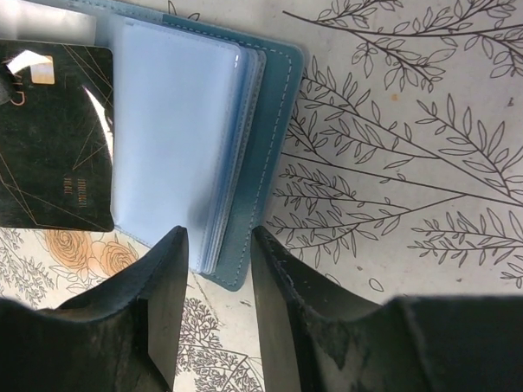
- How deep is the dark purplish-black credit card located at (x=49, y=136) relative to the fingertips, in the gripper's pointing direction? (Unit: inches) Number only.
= 1.4
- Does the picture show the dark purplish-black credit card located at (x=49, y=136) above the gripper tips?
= yes
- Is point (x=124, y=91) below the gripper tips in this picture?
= no
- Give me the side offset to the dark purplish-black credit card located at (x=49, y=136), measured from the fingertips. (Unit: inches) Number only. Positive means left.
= +2.8
